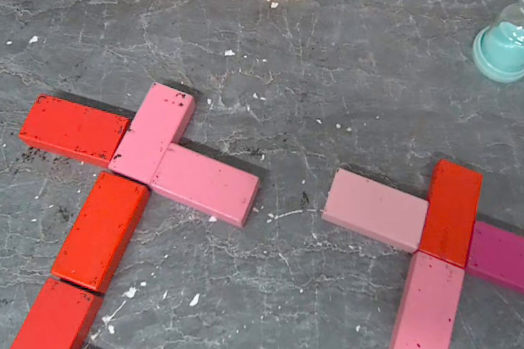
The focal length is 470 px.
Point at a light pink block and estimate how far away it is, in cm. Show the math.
Location: (368, 208)
Edge pixels: (329, 193), (422, 228)
Span in pixels = √((422 − 329)² + (228 − 193)²) = 99 px
True span ≈ 6.0 cm
Distance from the camera = focal length × true span ÷ span in pixels = 470 × 6.0 ÷ 99 = 28.5 cm
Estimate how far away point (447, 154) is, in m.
0.320
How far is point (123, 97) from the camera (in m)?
0.320
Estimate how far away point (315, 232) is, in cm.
29.4
